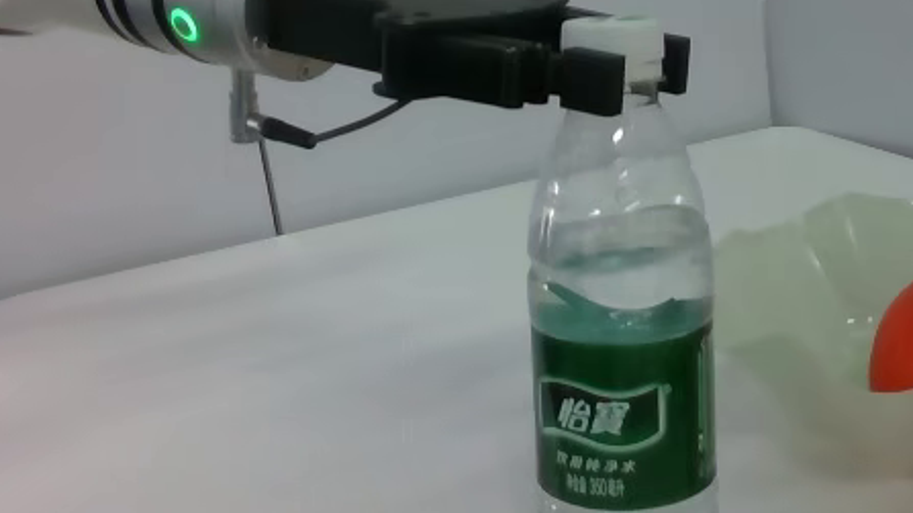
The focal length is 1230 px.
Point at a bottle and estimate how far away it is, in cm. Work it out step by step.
Pixel: (617, 225)
Edge pixels: (532, 309), (711, 306)
Apparent span = sqrt((711 - 532)^2 + (309 - 306)^2) = 179 px
Physical span ≈ 5.6 cm
Depth = focal length * physical span / apparent span = 1230 * 5.6 / 179 = 38.5 cm
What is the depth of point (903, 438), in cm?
43.4
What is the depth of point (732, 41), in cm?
100.4
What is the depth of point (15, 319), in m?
0.75
